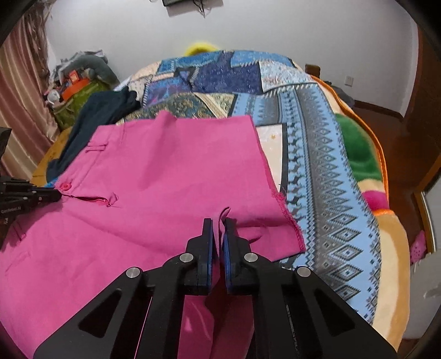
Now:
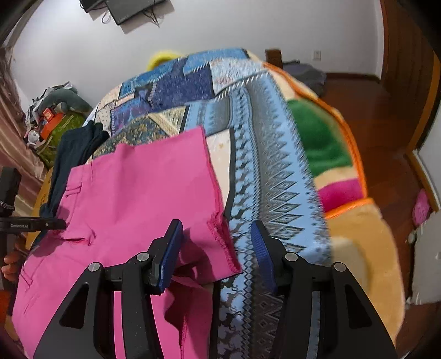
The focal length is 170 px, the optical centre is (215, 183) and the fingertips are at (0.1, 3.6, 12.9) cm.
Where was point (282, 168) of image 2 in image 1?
[330, 168]
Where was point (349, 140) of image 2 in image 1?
[381, 160]
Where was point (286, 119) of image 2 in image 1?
[335, 129]
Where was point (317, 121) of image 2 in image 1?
[359, 137]
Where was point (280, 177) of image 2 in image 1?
[329, 176]
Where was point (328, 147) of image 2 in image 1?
[366, 161]
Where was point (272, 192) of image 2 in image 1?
[323, 187]
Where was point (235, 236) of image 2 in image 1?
[294, 218]
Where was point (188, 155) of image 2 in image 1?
[239, 138]
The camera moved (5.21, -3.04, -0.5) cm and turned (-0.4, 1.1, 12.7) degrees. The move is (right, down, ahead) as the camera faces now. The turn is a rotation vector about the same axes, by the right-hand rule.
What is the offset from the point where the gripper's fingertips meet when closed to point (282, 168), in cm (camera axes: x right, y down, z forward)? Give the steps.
Same point in image 1: (330, 168)
Lens distortion: too large to triangulate
Estimated depth ≈ 17.1 cm
Right of the camera ≈ 7.2 cm
Down from the camera ≈ -1.6 cm
From the fingertips = (right, down, depth) − fingertips = (7.2, -1.6, 17.1) − (0.1, 3.6, 12.9) = (7.1, -5.2, 4.2) cm
Would the fingertips close on that exact spot? no
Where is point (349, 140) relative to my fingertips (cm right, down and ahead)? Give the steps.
Same point in image 1: (381, 160)
Lens distortion: too large to triangulate
Estimated depth ≈ 16.0 cm
Right of the camera ≈ 17.0 cm
Down from the camera ≈ -5.3 cm
From the fingertips = (right, down, depth) − fingertips = (17.0, -5.3, 16.0) − (0.1, 3.6, 12.9) = (16.9, -8.9, 3.1) cm
Would the fingertips close on that exact spot? no
